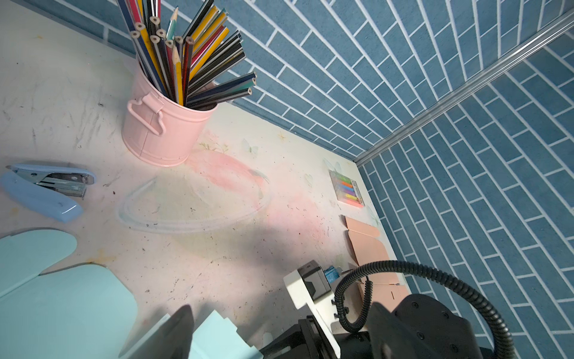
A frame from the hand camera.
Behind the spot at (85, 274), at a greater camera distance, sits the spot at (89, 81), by 9.0 centimeters.
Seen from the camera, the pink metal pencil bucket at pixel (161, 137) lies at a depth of 26.0 centimeters.
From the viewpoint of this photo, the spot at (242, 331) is 28.0 centimeters away.
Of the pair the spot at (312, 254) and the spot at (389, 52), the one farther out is the spot at (389, 52).
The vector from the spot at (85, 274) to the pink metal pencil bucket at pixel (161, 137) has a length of 16.2 centimeters.
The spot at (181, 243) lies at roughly 28.0 centimeters from the camera.
